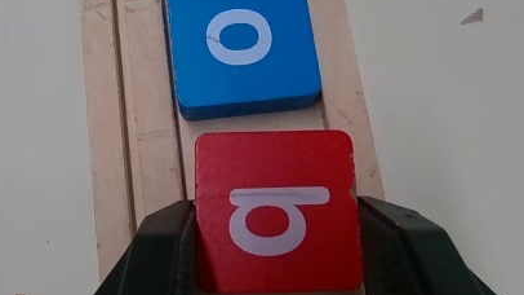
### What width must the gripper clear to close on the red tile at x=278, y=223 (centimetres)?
3.0 cm

